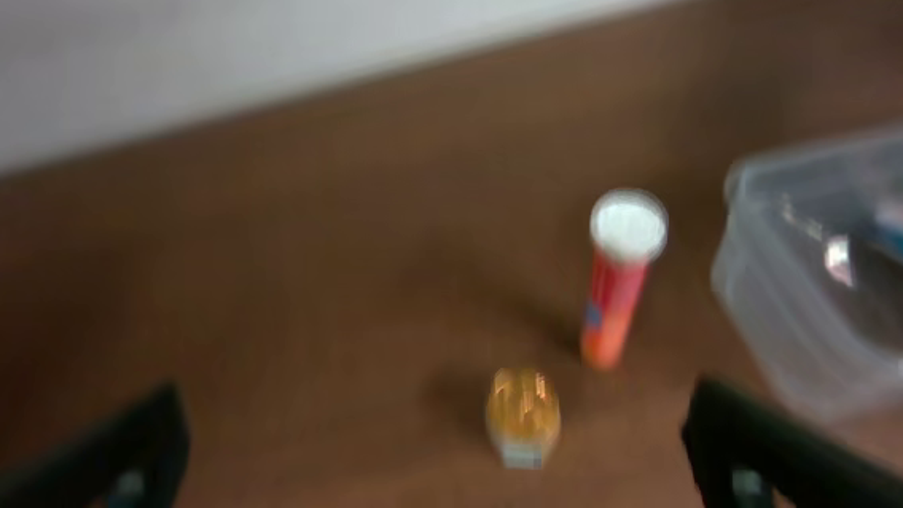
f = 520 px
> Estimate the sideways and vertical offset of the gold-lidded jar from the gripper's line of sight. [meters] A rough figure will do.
The gripper is lined up with the gold-lidded jar once it moves 0.05 metres to the right and 0.15 metres down.
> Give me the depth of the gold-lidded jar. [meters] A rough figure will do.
From the viewpoint of this photo, the gold-lidded jar is 0.29 metres away.
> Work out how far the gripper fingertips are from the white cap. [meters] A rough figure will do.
The white cap is located 0.19 metres from the end effector's fingertips.
